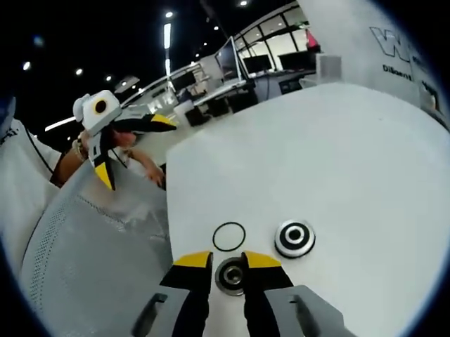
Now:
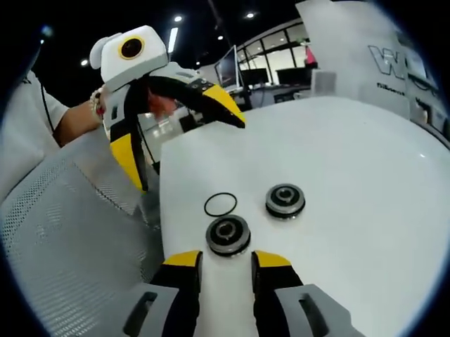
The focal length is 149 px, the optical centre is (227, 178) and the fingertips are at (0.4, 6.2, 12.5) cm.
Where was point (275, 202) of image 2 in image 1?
[284, 244]
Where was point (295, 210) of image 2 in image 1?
[304, 252]
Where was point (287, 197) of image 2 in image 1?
[297, 239]
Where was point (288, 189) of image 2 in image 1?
[297, 227]
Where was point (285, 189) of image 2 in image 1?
[295, 228]
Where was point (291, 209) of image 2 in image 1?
[299, 252]
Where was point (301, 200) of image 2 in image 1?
[311, 239]
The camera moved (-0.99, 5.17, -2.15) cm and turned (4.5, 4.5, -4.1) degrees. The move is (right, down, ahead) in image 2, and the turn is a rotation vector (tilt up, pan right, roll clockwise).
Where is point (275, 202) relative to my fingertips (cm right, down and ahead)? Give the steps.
In image 1: (284, 244)
Lens distortion: too large to triangulate
Depth ≈ 14.6 cm
Right of the camera ≈ 5.0 cm
Down from the camera ≈ 2.5 cm
From the fingertips = (right, down, depth) - fingertips = (5.0, 2.5, 14.6) - (0.4, 6.2, 12.5) = (4.6, -3.7, 2.1) cm
Would the fingertips close on that exact spot? no
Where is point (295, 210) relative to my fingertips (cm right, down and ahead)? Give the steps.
In image 1: (304, 252)
Lens distortion: too large to triangulate
Depth ≈ 13.4 cm
Right of the camera ≈ 6.8 cm
Down from the camera ≈ 3.2 cm
From the fingertips = (right, down, depth) - fingertips = (6.8, 3.2, 13.4) - (0.4, 6.2, 12.5) = (6.4, -3.0, 0.9) cm
Would the fingertips close on that exact spot? no
